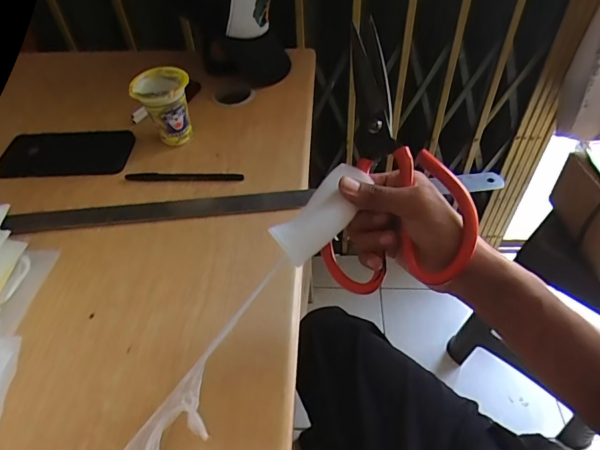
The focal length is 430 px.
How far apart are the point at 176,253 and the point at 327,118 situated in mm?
614

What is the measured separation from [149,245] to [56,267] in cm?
9.2

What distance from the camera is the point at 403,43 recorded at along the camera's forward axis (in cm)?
71.3

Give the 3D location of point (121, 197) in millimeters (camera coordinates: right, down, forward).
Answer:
(-211, -33, 508)

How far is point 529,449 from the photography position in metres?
0.46

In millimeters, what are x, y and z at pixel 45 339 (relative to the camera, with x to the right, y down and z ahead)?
(-231, 103, 392)

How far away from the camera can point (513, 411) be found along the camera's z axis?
1.08 m

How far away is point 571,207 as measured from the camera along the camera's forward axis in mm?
839

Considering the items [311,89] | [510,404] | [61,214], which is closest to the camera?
[61,214]

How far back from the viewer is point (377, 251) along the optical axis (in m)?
0.34

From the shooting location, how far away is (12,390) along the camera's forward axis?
364 mm

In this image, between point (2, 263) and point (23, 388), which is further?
point (2, 263)

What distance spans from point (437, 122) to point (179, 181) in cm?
76.7

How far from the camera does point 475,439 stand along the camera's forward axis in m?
0.49

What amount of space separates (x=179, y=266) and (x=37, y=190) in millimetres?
226

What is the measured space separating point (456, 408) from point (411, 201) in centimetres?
37.3

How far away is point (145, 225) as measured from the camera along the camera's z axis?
479 millimetres

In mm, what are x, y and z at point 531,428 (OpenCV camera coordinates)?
(567, 496, 1063)

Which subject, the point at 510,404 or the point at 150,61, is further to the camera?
the point at 510,404

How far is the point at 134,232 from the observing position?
0.47 meters

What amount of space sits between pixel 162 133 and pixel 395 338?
0.87 meters

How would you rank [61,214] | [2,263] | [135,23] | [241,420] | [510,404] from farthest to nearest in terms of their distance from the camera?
1. [510,404]
2. [135,23]
3. [61,214]
4. [2,263]
5. [241,420]

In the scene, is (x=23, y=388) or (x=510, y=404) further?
(x=510, y=404)
